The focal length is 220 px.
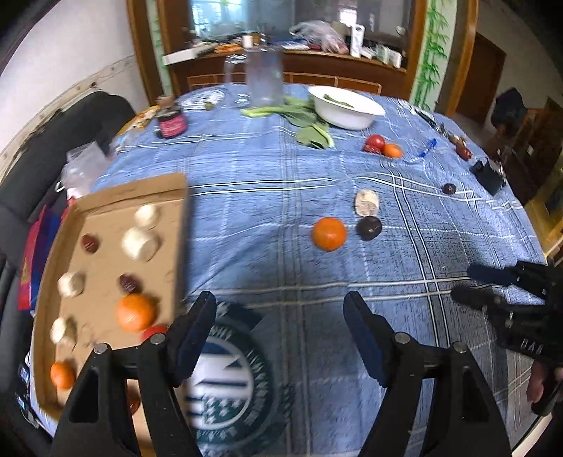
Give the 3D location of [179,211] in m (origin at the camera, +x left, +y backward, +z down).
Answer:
(0.124, -0.244, -0.031)

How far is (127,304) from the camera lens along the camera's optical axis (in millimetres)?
146

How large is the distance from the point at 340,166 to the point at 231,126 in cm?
22.8

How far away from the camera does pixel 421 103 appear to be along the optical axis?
0.795 metres

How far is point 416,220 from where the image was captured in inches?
9.42

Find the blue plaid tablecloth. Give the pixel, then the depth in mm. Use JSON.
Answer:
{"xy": [267, 196], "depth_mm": 259}

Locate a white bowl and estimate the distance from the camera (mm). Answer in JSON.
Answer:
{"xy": [346, 113], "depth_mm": 311}

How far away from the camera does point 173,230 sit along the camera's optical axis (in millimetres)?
227

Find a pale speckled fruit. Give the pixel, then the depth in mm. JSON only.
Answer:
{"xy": [366, 203], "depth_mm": 224}

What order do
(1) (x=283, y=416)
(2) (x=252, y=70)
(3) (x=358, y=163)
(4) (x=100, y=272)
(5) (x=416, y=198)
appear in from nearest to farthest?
(1) (x=283, y=416), (4) (x=100, y=272), (5) (x=416, y=198), (3) (x=358, y=163), (2) (x=252, y=70)

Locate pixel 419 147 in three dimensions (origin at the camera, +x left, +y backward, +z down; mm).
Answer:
(-278, -340, -177)

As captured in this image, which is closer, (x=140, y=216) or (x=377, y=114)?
(x=140, y=216)

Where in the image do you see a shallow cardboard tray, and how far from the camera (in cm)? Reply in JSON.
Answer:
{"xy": [105, 196], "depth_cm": 22.2}

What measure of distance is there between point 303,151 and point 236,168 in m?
0.097

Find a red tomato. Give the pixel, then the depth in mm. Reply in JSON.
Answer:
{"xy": [375, 142], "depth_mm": 309}

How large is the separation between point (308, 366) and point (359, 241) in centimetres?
13.6

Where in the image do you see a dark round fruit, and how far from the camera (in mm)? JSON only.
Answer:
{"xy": [368, 227], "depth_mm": 210}

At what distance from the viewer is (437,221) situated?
9.29 inches

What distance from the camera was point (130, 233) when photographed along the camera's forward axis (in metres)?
0.183

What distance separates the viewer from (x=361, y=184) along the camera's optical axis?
263 millimetres

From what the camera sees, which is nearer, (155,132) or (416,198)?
(416,198)

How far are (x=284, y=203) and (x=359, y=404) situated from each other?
22.2 cm

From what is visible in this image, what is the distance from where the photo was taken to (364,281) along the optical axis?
0.195m
